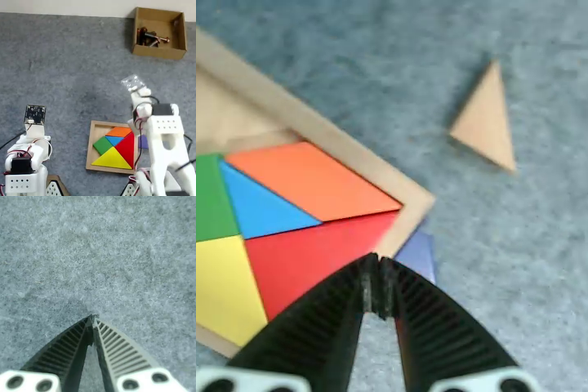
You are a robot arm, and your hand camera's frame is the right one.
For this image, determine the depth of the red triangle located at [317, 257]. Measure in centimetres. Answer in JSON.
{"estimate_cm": 16.3}
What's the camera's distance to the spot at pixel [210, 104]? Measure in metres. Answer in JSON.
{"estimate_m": 0.154}
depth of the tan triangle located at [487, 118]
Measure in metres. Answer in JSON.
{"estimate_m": 0.150}
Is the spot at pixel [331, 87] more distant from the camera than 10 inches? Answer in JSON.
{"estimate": false}
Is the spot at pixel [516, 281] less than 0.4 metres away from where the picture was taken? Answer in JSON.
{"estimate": true}
